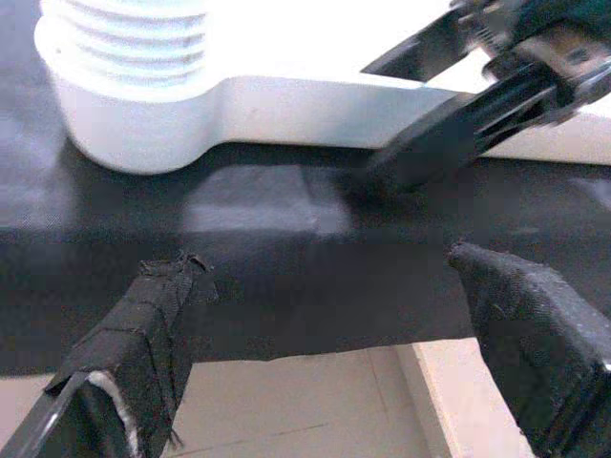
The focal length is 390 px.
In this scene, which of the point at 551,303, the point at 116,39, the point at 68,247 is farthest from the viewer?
the point at 68,247

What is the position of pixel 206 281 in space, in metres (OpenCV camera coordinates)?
(-0.025, 0.013, 0.098)

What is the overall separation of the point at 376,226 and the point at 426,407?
79.8 centimetres

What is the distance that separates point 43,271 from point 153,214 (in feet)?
0.159

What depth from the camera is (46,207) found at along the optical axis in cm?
14.3

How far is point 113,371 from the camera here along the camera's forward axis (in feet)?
0.193

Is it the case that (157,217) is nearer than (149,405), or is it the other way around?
(149,405)

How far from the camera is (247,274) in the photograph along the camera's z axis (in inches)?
7.06

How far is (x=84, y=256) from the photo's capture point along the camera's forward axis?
0.498ft

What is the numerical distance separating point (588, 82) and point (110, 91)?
159 mm

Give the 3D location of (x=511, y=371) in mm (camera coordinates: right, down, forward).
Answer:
(42, 29, 77)

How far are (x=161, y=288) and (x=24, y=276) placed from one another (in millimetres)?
112

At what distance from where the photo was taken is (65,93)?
0.130 meters

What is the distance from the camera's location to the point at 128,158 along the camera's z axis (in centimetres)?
15.1

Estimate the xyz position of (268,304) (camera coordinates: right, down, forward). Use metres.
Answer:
(-0.019, 0.039, 0.199)

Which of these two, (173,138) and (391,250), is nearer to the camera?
(173,138)

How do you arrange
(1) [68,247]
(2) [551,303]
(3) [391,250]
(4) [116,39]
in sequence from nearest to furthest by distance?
(2) [551,303] → (4) [116,39] → (1) [68,247] → (3) [391,250]

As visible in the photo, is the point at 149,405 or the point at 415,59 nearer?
the point at 149,405

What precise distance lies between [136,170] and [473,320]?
13.5cm

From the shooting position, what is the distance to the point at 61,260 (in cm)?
15.1

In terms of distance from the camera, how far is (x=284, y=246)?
173 mm

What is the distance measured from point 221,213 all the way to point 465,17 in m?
0.151

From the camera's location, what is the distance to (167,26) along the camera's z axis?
118 millimetres
